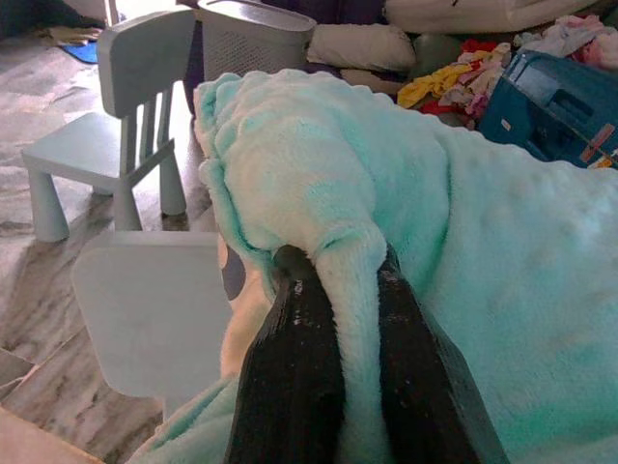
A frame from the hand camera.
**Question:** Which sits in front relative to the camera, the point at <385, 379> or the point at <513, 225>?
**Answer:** the point at <385, 379>

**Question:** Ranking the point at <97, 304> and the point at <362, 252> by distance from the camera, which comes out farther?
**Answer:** the point at <97, 304>

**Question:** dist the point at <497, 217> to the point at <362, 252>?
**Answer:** 81 millimetres

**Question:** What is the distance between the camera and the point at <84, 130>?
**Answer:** 1042 millimetres

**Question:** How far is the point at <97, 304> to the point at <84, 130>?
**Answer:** 897 millimetres

